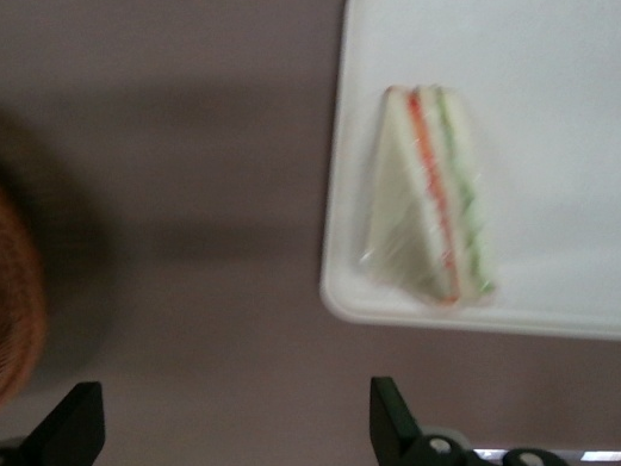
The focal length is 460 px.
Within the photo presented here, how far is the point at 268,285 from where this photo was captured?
0.388 m

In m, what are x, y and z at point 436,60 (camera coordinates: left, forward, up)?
(-0.086, 0.315, 0.118)

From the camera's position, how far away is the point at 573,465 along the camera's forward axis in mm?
462

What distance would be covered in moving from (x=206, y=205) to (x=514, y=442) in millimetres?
370

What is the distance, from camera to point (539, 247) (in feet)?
1.210

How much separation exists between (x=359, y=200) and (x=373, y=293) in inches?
3.24

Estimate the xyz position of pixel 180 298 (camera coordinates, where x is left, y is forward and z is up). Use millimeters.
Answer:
(111, 394, -56)

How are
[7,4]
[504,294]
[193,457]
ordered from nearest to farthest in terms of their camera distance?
[7,4] < [504,294] < [193,457]

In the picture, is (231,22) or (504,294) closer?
(231,22)

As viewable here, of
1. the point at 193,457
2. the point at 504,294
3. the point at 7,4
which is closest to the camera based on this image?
the point at 7,4

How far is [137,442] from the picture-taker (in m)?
0.462

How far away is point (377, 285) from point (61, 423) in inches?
11.42

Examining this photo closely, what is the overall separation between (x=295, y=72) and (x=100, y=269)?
22.7 centimetres

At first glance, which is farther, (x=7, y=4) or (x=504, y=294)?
(x=504, y=294)

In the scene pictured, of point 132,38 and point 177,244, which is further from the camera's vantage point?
point 177,244

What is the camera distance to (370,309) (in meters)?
0.389

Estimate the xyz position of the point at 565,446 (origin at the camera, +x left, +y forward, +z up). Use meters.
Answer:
(-0.247, 0.453, -0.206)

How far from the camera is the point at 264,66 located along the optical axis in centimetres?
31.9

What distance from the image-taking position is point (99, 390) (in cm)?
14.8

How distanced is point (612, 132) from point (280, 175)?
241mm

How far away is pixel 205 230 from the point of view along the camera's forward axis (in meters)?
0.369

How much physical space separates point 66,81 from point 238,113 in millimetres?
125

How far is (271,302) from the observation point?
39.4cm
